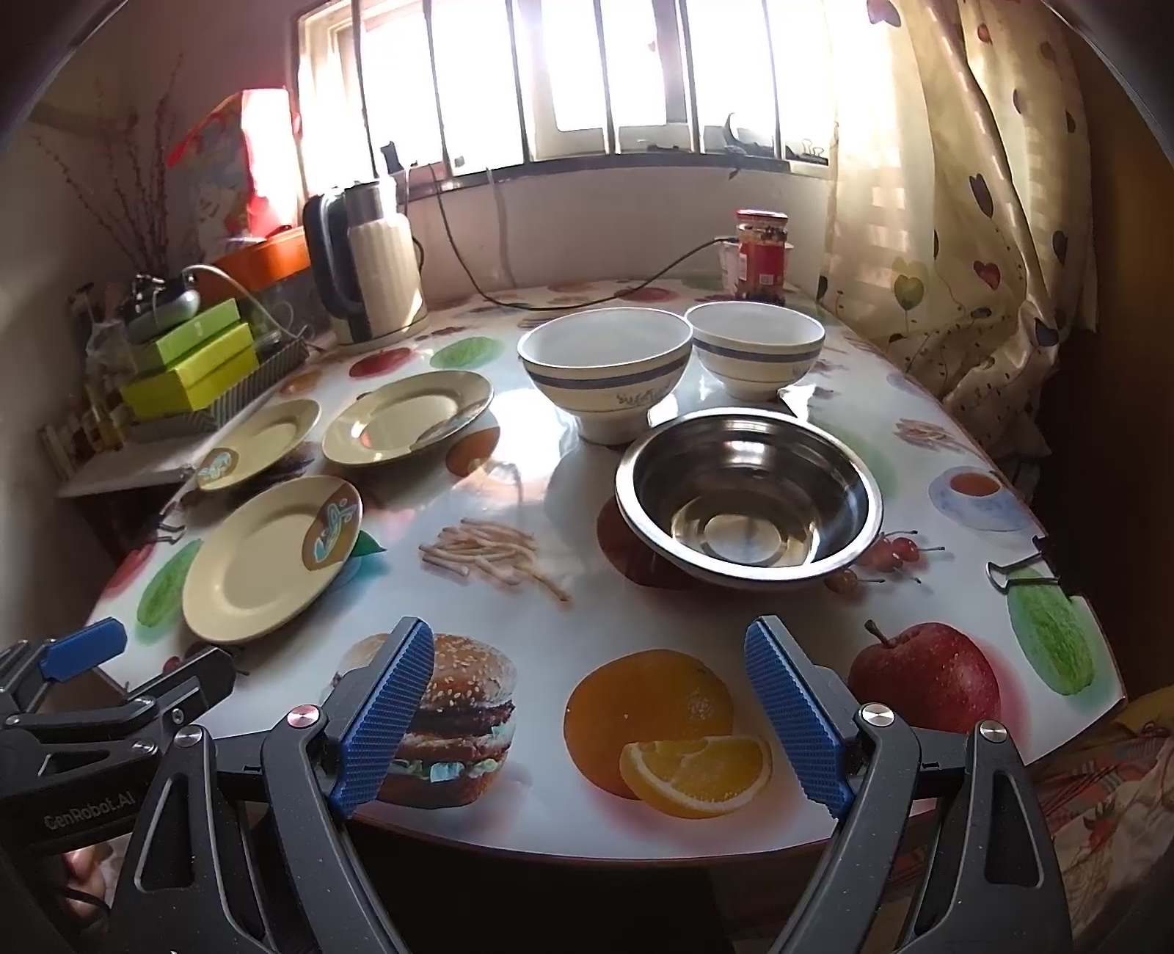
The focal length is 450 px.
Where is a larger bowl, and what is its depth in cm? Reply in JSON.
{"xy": [625, 376], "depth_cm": 23.6}
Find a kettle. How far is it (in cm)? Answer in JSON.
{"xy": [365, 266], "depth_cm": 47.9}
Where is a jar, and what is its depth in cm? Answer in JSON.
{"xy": [764, 246], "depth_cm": 44.6}
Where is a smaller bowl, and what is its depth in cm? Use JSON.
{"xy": [752, 346], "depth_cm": 27.4}
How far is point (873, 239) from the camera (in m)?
0.466
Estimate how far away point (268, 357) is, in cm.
55.9
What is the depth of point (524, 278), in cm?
71.2
